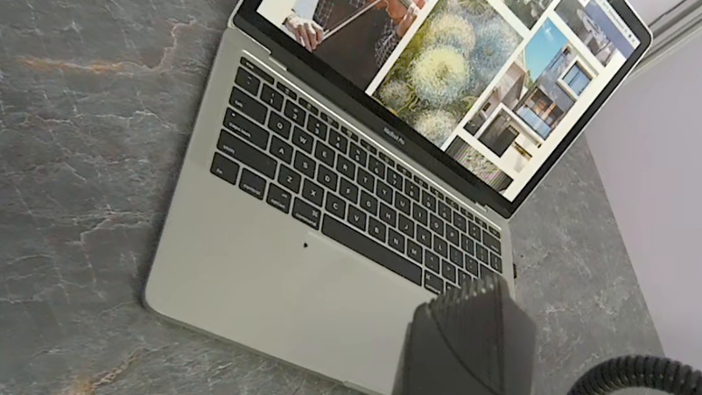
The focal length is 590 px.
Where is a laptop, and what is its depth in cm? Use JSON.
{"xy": [430, 44], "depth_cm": 46.7}
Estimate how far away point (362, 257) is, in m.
0.42
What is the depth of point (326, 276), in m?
0.39
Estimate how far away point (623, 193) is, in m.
0.86
